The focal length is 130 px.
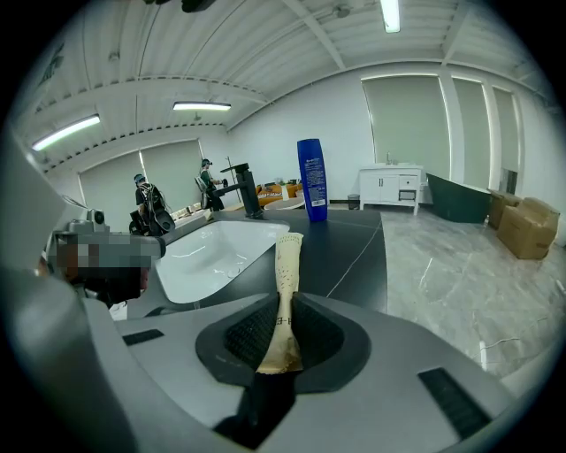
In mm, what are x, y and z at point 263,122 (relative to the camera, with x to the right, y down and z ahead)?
(-571, -2728, 2964)

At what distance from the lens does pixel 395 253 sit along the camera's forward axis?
3.738 feet

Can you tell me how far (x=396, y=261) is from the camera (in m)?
1.046

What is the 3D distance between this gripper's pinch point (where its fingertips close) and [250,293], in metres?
0.075

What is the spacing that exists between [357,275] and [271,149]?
3747mm

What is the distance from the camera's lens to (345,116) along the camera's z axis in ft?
6.633

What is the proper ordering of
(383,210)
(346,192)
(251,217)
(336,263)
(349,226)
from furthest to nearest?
(346,192) → (383,210) → (251,217) → (349,226) → (336,263)

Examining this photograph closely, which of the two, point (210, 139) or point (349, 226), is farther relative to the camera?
point (210, 139)

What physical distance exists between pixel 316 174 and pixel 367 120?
2835mm

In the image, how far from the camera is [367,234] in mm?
230

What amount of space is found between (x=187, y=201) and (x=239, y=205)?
2178 millimetres

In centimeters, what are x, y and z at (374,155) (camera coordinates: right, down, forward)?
(168.4, -135.4, 208.8)

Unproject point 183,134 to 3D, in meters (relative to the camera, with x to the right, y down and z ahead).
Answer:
(-2.847, -2.553, 2.742)

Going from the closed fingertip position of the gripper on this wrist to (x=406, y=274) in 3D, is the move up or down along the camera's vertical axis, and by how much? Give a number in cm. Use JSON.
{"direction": "down", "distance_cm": 36.3}

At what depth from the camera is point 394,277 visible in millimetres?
905

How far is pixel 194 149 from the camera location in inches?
123.56

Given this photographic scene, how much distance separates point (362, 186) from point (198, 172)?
13.889ft

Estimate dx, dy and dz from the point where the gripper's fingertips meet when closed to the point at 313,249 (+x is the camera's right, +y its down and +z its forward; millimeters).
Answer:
(54, -13, 117)

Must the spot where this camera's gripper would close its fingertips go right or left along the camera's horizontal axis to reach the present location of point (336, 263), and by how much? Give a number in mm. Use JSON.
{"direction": "right", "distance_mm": 81}

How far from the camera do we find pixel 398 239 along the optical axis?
1.317 meters

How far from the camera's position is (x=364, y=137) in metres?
2.032

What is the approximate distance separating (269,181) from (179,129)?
3010 mm

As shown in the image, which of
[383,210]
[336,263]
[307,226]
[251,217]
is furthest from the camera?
[383,210]

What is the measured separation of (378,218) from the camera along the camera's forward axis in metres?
0.268

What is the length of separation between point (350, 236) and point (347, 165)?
2.795 meters

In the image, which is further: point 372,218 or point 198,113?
point 198,113

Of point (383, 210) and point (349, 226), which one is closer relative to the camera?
point (349, 226)
